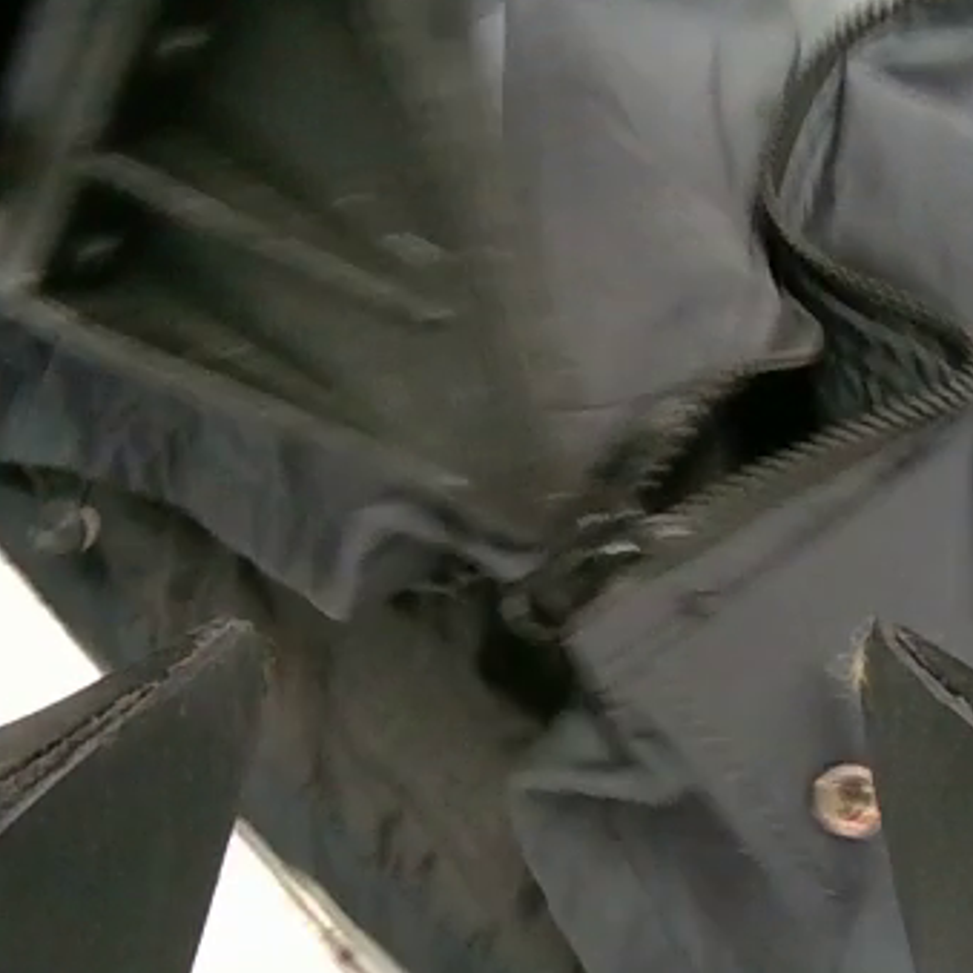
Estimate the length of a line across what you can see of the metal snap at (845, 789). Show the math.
Actual span ≈ 1.1 cm
Opposite edges: (845, 764), (845, 836)
Span in the image = 836 − 764 = 72 px
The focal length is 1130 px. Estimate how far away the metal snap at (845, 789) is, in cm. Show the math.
Distance = focal length × actual span / span in the image = 1130 × 1.1 / 72 = 17.3 cm
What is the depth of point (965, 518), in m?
0.192
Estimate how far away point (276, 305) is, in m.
0.159
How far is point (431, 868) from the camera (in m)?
0.320
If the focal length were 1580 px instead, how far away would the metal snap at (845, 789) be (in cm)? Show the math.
Distance = focal length × actual span / span in the image = 1580 × 1.1 / 72 = 24.1 cm
